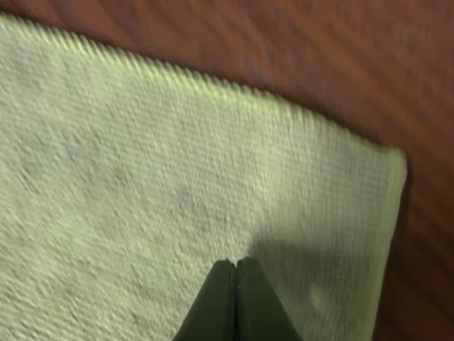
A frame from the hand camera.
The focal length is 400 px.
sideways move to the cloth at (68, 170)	4.9 cm to the left
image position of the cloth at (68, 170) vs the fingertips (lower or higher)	higher
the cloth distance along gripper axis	3.2 cm
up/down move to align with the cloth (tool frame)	1.5 cm up
